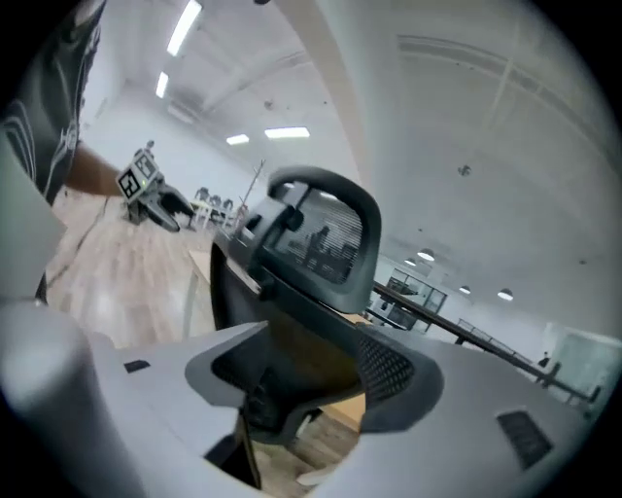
In camera coordinates, the spot at pixel 360,117 has a depth of 0.9 meters.
Measured point to point, the spot at pixel 324,116 and the spot at pixel 360,117 are 2.4 meters apart.
The distance from the spot at pixel 434,167 to the spot at pixel 362,185 is 1.8 meters.
The spot at pixel 362,185 appears at a camera distance of 2.0 meters.
The depth of the spot at pixel 434,167 is 2.1 meters.
In this image, the depth of the spot at pixel 324,116 is roughly 2.5 meters.
